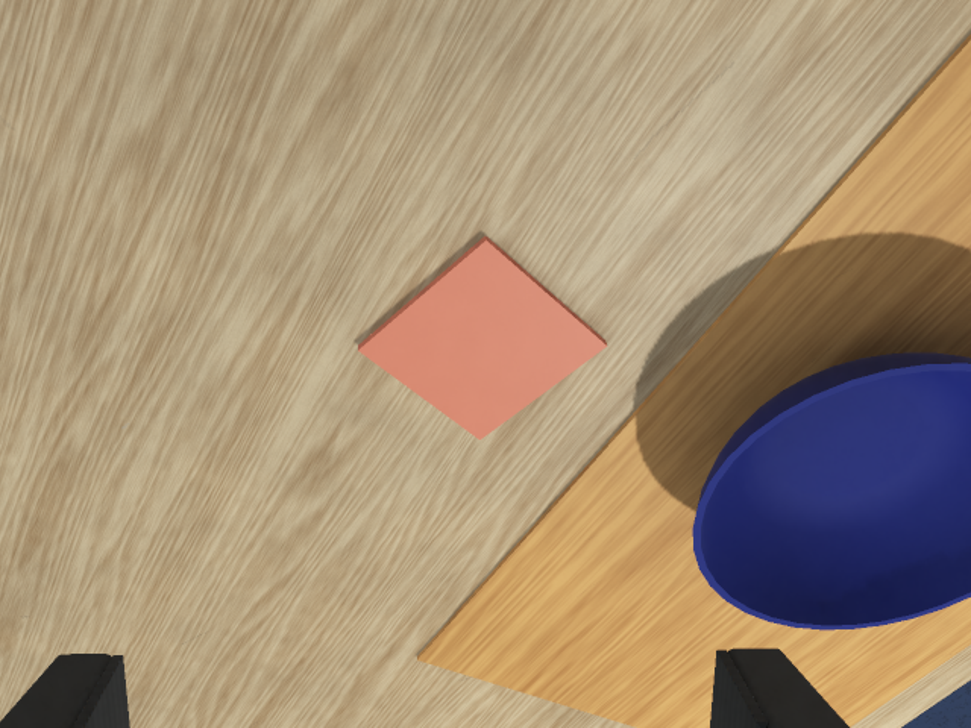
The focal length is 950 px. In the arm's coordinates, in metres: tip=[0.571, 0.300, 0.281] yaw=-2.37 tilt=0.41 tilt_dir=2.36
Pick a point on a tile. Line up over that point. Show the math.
Tile: at (483, 340)
Where the gripper would land: (415, 169)
Gap right in the picture ≈ 0.024 m
Gap up in the picture ≈ -0.067 m
Picture right, in the arm's axes = (cos(yaw), sin(yaw)) = (cos(-2.37), sin(-2.37)) = (-0.717, -0.697)
Picture up, in the arm's axes = (-sin(yaw), cos(yaw)) = (0.697, -0.717)
Move = gap right × picture right + gap up × picture up = 0.024 × (-0.717, -0.697) + (-0.067) × (0.697, -0.717) = (-0.064, 0.031) m
Goal = tip + move = (0.571, 0.300) + (-0.064, 0.031) = (0.507, 0.331) m
Distance to move = √((-0.064)² + 0.031²) = 0.071 m
Already lined up (within 0.02 m)? 0.071 ≥ 0.02, so no
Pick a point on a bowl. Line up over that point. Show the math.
Bowl: at (885, 490)
Where the gripper would land: (415, 169)
Gap right in the picture ≈ 0.194 m
Gap up in the picture ≈ -0.143 m
Picture right, in the arm's axes = (cos(yaw), sin(yaw)) = (cos(-2.37), sin(-2.37)) = (-0.717, -0.697)
Picture up, in the arm's axes = (-sin(yaw), cos(yaw)) = (0.697, -0.717)
Move = gap right × picture right + gap up × picture up = 0.194 × (-0.717, -0.697) + (-0.143) × (0.697, -0.717) = (-0.239, -0.033) m
Goal = tip + move = (0.571, 0.300) + (-0.239, -0.033) = (0.332, 0.267) m
Distance to move = √((-0.239)² + (-0.033)²) = 0.241 m
Already lined up (within 0.02 m)? 0.241 ≥ 0.02, so no
